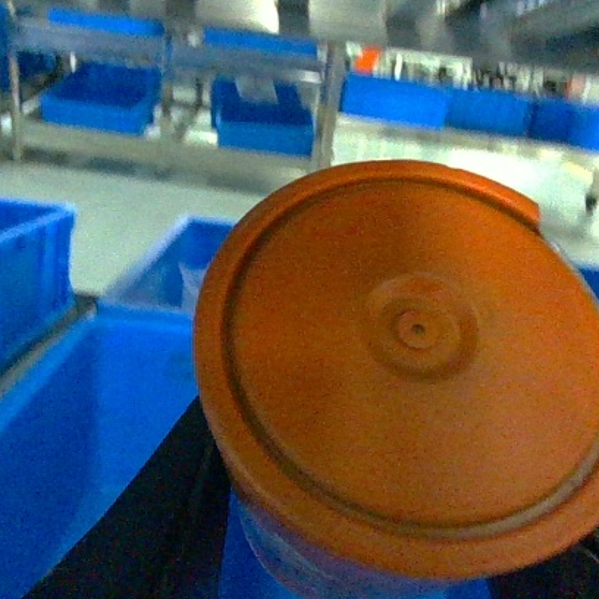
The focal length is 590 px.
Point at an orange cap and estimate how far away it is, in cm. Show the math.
Position in the image: (410, 366)
Endpoints: (330, 169), (486, 575)
Span in the image = √((486 − 330)² + (575 − 169)²) = 435 px
True span ≈ 4.5 cm
Distance from the camera = focal length × true span / span in the image = 590 × 4.5 / 435 = 6.1 cm
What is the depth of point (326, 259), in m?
0.06
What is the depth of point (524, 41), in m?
0.78
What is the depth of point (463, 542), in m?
0.06
